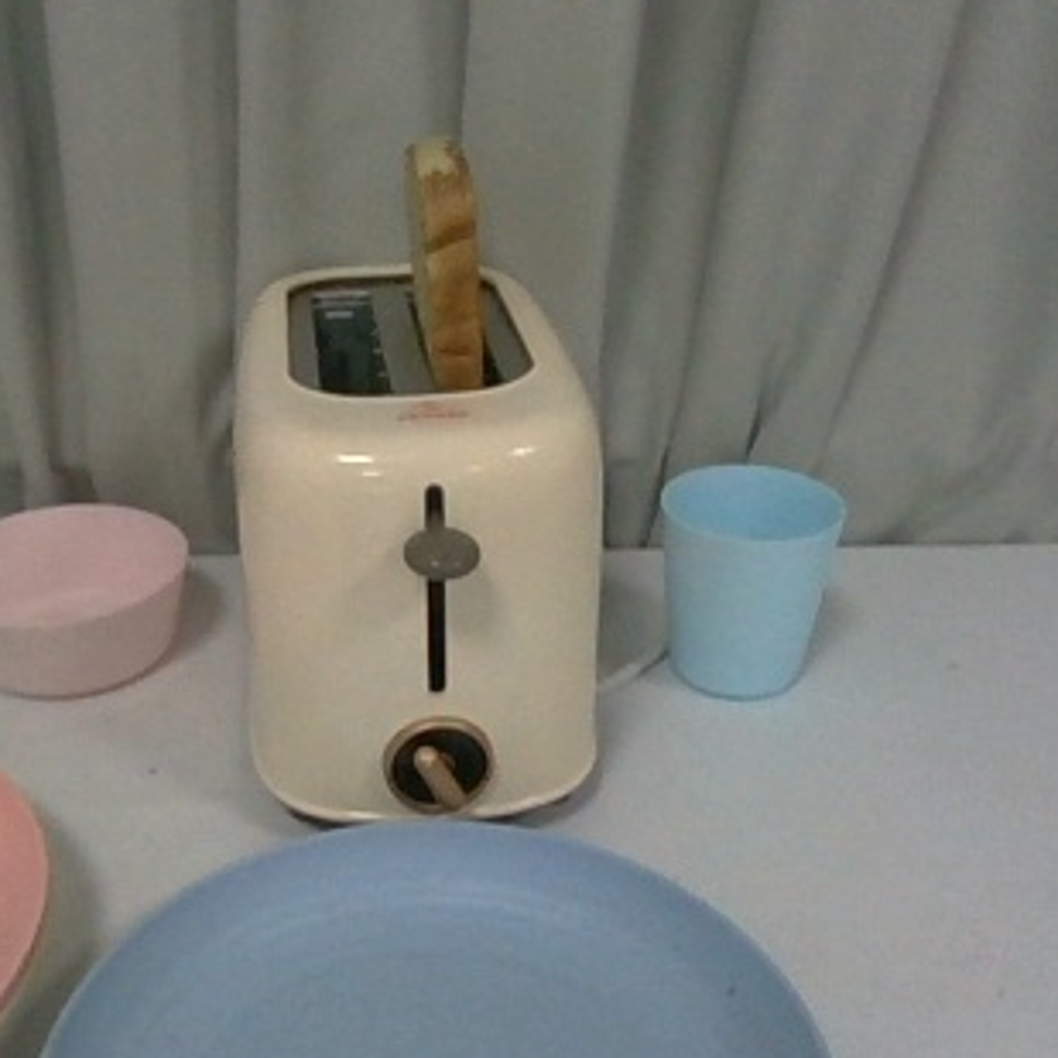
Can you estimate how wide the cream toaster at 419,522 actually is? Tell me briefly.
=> 126 millimeters wide.
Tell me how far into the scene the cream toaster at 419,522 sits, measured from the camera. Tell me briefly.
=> I'd say 447 millimeters.
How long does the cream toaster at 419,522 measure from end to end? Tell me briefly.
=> 188 millimeters end to end.
